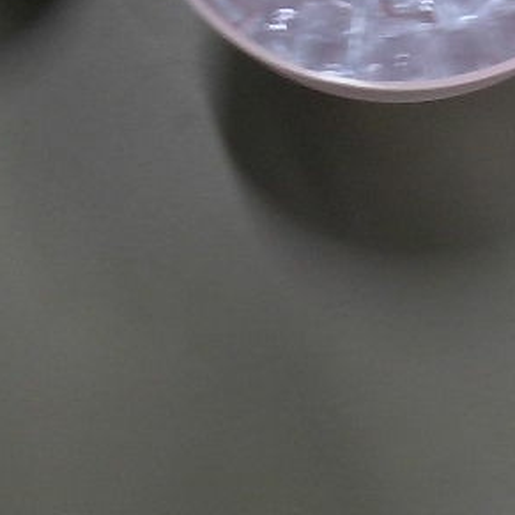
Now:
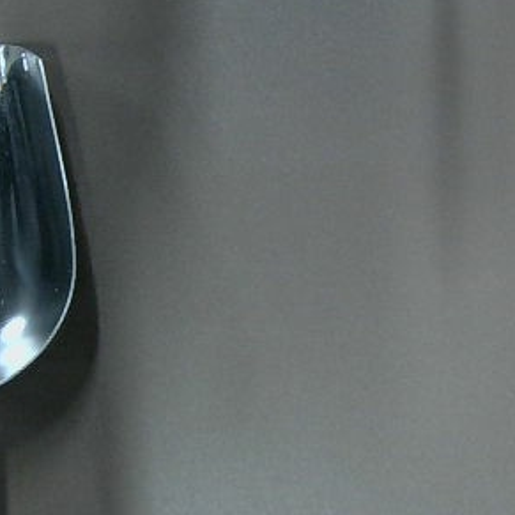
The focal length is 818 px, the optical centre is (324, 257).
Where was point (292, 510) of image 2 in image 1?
out of view
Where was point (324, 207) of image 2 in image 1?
out of view
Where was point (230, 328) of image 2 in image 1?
out of view
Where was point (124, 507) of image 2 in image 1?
out of view
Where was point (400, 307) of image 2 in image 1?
out of view
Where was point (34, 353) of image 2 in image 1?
out of view
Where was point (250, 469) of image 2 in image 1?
out of view
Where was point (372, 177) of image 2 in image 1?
out of view
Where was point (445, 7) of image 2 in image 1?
out of view
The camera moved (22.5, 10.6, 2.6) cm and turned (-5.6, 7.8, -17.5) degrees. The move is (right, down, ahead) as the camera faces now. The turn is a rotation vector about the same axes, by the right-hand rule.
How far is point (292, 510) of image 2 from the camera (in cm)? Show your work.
Match in image 1: out of view, so can't triangulate
Depth by eye: about 34.7 cm
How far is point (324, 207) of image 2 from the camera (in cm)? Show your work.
Match in image 1: out of view, so can't triangulate
Depth by eye: about 34.9 cm
